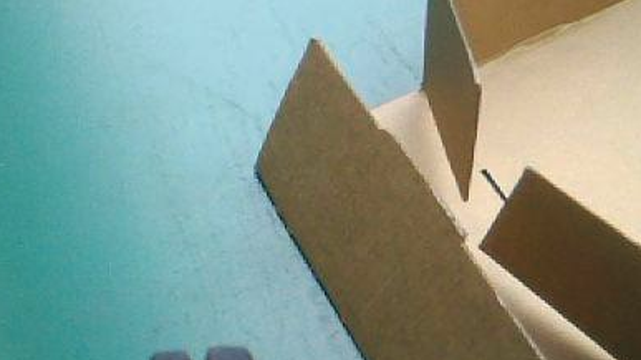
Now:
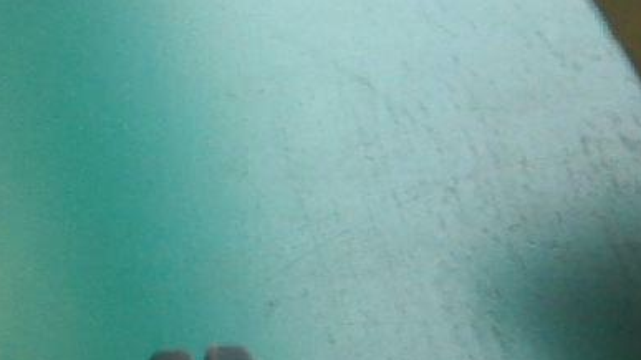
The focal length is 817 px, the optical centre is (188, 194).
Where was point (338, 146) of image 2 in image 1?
[213, 169]
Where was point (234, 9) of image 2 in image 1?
[106, 40]
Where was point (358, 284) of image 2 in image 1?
[238, 302]
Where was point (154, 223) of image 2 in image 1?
[37, 257]
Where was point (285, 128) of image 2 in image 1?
[162, 154]
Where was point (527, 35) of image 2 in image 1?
[382, 52]
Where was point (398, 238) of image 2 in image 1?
[274, 253]
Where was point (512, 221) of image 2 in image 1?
hidden
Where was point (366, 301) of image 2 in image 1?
[247, 317]
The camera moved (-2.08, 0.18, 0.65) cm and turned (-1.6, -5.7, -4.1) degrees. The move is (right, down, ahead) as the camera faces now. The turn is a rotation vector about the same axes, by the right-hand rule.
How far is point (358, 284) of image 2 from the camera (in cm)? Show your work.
Match in image 1: (238, 302)
Lens distortion: small
Corrected for the turn = (238, 302) rotated by (1.6, 5.7, 4.1) degrees = (313, 286)
Shift in x = 313 - 358 = -45 px
Pixels from centre = 313 - 188 = 125 px
Depth = (focal length * move right - pixels from centre * move ahead) / shift = (817 * (-2.08) - 125 * 0.65) / (-45) = (-1699.36 - 81.25) / (-45) = -1780.61 / (-45) = 39.6 cm
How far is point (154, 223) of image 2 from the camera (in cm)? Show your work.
Match in image 1: (37, 257)
Lens distortion: small
Corrected for the turn = (37, 257) rotated by (1.6, 5.7, 4.1) degrees = (117, 225)
Shift in x = 117 - 154 = -37 px
Pixels from centre = 117 - 188 = -71 px
Depth = (focal length * move right - pixels from centre * move ahead) / shift = (817 * (-2.08) - (-71) * 0.65) / (-37) = (-1699.36 - (-46.15)) / (-37) = -1653.21 / (-37) = 44.7 cm
